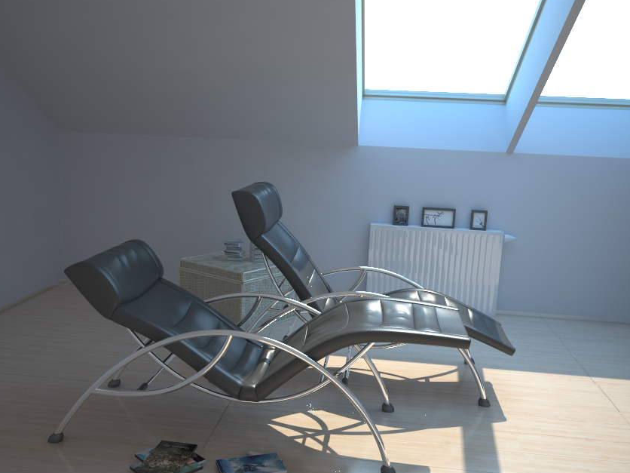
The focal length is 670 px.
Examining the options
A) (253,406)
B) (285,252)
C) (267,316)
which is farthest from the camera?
(267,316)

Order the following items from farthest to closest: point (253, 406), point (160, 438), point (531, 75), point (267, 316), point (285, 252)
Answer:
point (267, 316) > point (531, 75) > point (285, 252) > point (253, 406) > point (160, 438)

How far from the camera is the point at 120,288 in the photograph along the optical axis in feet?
11.1

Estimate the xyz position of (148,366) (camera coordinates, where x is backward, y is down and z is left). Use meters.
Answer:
(-4.54, 0.89, 1.14)

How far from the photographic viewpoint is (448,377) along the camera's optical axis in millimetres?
4601

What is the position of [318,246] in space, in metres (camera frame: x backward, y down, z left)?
(-6.37, 0.09, -0.03)

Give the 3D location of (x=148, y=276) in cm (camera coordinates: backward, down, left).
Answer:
(-379, 23, 95)

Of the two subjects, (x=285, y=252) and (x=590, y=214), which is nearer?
(x=285, y=252)

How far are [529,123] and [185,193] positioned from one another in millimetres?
3274

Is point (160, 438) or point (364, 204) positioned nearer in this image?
point (160, 438)

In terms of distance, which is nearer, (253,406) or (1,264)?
(253,406)

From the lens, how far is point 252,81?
529cm

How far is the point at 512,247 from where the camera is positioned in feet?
20.3

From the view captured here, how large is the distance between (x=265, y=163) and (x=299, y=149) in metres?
0.35

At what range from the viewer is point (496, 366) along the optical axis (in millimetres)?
4875

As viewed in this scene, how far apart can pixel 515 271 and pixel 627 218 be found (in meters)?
1.07

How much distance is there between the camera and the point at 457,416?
3978 mm

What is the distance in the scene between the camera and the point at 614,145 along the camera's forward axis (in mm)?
6004

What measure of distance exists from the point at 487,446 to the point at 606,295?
3.14m

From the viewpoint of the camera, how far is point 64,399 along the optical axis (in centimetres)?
394

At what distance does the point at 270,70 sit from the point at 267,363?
241 centimetres

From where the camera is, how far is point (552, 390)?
14.6ft

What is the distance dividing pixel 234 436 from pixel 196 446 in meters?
0.30
